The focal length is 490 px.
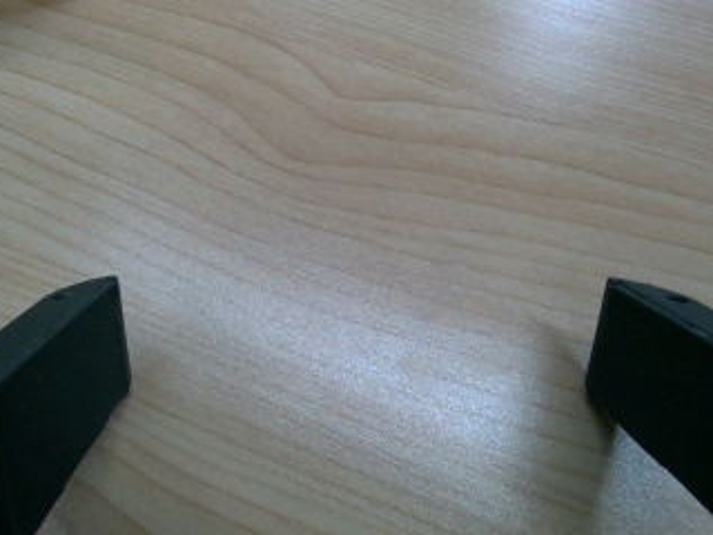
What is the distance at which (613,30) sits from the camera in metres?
0.153

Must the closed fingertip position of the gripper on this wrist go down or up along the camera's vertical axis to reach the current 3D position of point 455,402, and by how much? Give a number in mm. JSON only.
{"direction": "down", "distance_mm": 21}

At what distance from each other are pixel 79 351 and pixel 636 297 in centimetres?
8.5

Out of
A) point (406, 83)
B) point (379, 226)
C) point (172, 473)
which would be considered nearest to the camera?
point (172, 473)

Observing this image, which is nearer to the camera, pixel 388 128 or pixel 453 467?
pixel 453 467

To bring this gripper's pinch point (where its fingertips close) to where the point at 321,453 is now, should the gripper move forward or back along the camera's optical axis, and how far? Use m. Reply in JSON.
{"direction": "back", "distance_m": 0.018}

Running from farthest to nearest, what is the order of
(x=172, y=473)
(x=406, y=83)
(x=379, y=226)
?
(x=406, y=83)
(x=379, y=226)
(x=172, y=473)

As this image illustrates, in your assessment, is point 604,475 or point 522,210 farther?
point 522,210

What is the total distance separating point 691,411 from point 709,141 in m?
0.096

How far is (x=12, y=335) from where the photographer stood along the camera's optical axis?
2.38 inches

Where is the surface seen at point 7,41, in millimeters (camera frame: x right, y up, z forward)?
(-105, 68, 136)

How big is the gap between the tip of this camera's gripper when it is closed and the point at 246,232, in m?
0.029

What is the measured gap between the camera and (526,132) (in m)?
0.133

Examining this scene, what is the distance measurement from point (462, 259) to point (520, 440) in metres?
0.040

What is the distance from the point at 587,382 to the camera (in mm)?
104

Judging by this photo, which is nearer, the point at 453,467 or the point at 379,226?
the point at 453,467

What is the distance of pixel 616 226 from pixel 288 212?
0.260 ft

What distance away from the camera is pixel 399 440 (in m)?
0.097

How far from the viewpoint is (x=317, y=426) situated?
0.316ft

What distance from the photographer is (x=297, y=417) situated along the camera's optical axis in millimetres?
97

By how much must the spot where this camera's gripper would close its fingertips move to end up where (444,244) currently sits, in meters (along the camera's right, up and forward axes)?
(0.022, 0.012, 0.004)

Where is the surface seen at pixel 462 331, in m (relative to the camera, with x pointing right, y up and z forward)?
(0.023, -0.014, 0.108)

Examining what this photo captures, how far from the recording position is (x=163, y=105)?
5.08 inches

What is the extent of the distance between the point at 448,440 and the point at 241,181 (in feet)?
0.250

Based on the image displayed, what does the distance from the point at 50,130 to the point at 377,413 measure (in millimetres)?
112

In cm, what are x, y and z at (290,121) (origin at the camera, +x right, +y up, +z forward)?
(-1.8, 3.9, 12.9)

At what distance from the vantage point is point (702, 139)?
137 millimetres
